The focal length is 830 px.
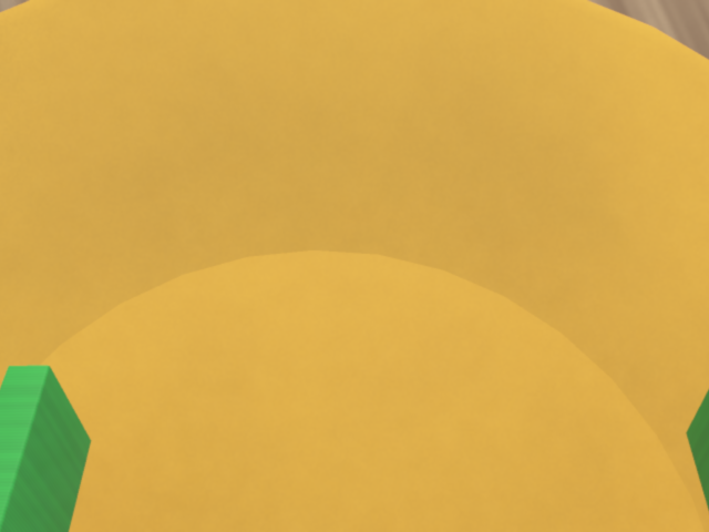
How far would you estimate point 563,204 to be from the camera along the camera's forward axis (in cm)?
16.3

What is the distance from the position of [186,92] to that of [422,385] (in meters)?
0.073

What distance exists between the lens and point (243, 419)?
0.521 ft

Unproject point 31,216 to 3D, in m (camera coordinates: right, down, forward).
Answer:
(-0.062, -0.009, 0.160)

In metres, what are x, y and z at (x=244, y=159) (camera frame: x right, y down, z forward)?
(-0.022, -0.021, 0.165)

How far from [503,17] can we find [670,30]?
0.161 ft

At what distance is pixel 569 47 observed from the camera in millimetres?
160

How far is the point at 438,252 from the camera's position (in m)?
0.166

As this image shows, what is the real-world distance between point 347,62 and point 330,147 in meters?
0.017

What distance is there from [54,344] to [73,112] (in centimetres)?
4.5

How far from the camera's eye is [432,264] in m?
0.166

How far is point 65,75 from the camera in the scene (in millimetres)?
158

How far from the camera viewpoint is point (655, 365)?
0.527 ft

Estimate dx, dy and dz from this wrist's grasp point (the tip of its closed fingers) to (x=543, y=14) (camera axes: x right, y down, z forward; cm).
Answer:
(3.2, -7.0, 2.6)

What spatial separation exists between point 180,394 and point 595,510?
0.270 feet

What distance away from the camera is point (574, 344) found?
16.4cm

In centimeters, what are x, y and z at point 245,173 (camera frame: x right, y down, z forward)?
(-2.2, -1.8, 16.5)

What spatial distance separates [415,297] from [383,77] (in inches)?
1.74

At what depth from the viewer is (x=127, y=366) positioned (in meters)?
0.160
